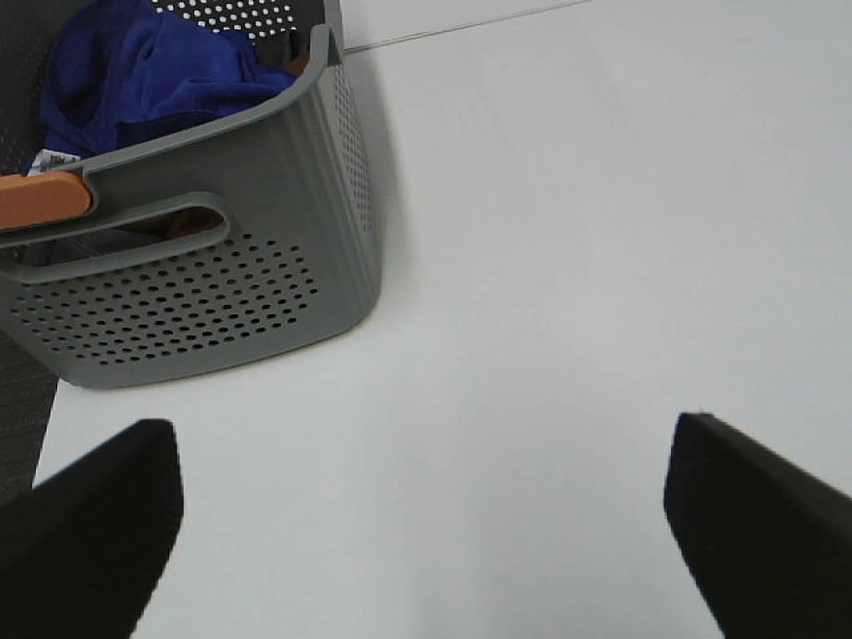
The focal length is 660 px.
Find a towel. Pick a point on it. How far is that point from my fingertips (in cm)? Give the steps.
Where the fingertips would meet: pixel (423, 463), depth ≈ 12.1 cm
Towel: pixel (141, 73), depth ≈ 53.4 cm
Ahead = object depth - fingertip depth = 53.4 - 12.1 = 41.3 cm
Right of the fingertips ≈ -22.7 cm
Down from the fingertips ≈ -20.6 cm
Total distance = sqrt(ahead^2 + right^2 + down^2) = sqrt(41.3^2 + (-22.7)^2 + (-20.6)^2) = 51.4 cm
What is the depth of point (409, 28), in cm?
69.8
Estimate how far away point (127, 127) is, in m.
0.437
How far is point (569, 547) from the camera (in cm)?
34.6
